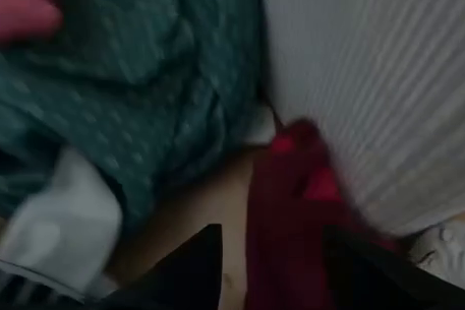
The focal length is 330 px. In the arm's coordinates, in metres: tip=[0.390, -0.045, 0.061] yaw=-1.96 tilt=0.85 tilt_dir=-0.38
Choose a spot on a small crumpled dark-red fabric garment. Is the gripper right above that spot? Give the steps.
Small crumpled dark-red fabric garment: pixel (298, 236)
Going straight down, the gripper lands at: (267, 270)
Error right in the picture ≈ 0.013 m
Error up in the picture ≈ 0.012 m
Picture right, in the arm's axes = (cos(yaw), sin(yaw)) = (cos(-1.96), sin(-1.96)) = (-0.379, -0.925)
Picture up, in the arm's axes = (-sin(yaw), cos(yaw)) = (0.925, -0.379)
Move = error right × picture right + error up × picture up = 0.013 × (-0.379, -0.925) + 0.012 × (0.925, -0.379) = (0.006, -0.017) m
New position = tip + move = (0.390, -0.045) + (0.006, -0.017) = (0.396, -0.062) m
Distance to move = √(0.006² + (-0.017)²) = 0.018 m
Lined up (within 0.02 m)? 0.018 < 0.02, so yes
